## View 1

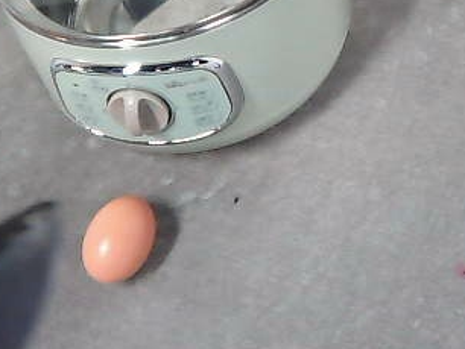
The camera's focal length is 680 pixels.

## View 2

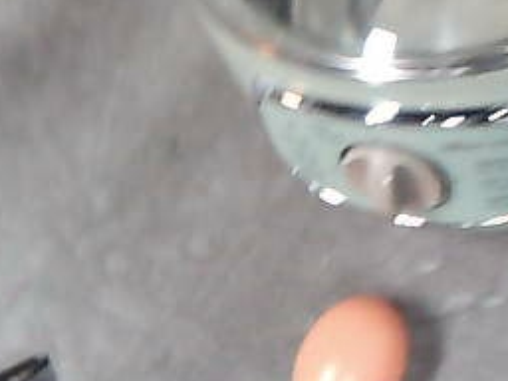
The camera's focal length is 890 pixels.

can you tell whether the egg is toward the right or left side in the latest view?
Right
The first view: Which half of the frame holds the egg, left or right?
Left
